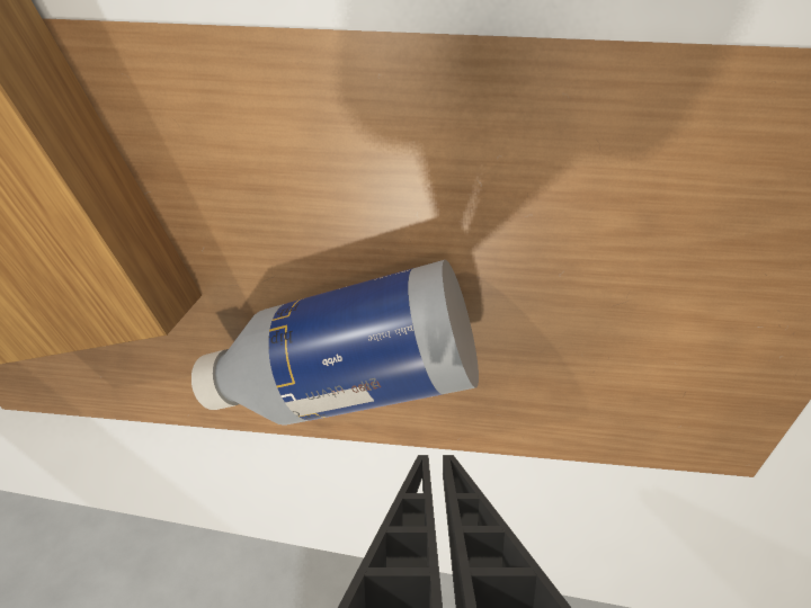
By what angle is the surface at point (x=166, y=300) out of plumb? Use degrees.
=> 0
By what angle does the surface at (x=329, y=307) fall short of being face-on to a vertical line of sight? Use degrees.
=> 77
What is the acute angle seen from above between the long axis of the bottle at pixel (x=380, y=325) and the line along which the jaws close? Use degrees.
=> 20
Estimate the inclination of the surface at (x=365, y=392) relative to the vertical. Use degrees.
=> 83
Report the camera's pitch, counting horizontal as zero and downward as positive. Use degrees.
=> 56
